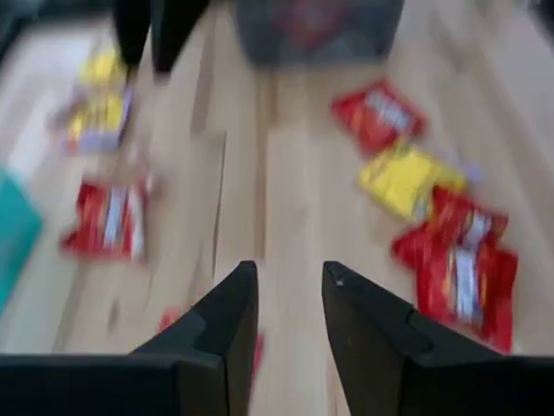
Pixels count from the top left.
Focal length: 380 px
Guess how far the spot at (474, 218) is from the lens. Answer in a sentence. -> The z-distance from the camera to the spot at (474, 218) is 29.4 centimeters.
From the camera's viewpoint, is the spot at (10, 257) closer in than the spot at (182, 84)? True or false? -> true
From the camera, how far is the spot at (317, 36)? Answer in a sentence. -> The z-distance from the camera to the spot at (317, 36) is 42.2 centimeters.
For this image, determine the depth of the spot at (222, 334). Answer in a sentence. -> The spot at (222, 334) lies at roughly 6.3 centimeters from the camera.
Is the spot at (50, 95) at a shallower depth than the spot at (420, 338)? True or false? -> false
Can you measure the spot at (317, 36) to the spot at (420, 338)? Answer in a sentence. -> Between the spot at (317, 36) and the spot at (420, 338), the distance is 41.8 centimeters.
